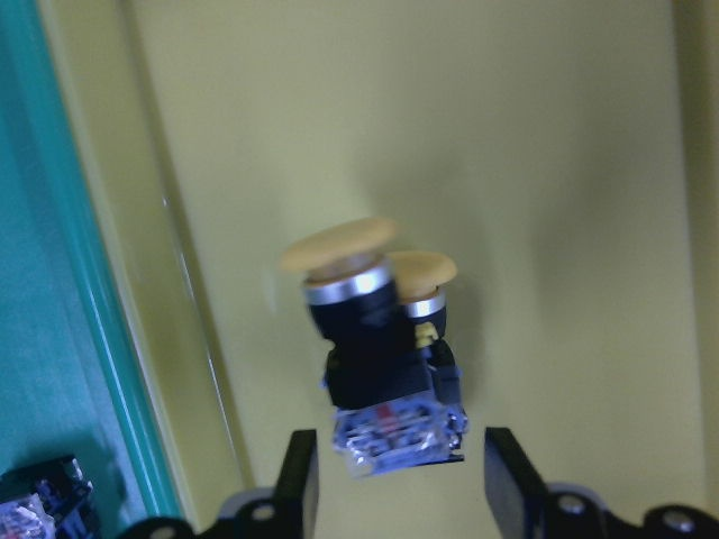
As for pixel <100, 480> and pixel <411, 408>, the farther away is pixel <100, 480>.
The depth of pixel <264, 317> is 22cm.
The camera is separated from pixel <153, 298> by 19cm.
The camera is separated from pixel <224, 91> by 20cm.
